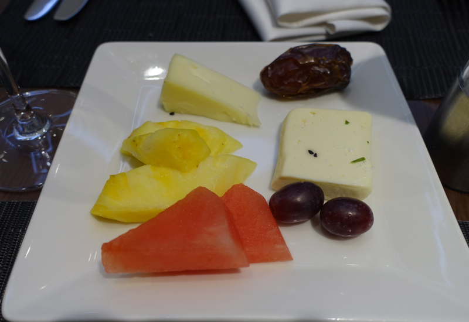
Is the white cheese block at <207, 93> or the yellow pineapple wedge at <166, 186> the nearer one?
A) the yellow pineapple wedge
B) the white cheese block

A)

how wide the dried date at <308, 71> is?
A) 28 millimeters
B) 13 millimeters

A)

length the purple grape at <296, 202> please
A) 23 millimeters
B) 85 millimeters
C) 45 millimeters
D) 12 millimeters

A)

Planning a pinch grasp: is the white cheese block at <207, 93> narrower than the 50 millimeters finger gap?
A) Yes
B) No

A)

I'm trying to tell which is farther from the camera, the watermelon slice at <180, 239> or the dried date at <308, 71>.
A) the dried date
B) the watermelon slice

A)

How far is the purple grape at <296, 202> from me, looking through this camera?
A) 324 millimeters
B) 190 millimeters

B)

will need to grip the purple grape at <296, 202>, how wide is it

17 millimeters

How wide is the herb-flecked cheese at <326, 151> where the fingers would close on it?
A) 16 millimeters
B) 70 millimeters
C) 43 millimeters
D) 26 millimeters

C)

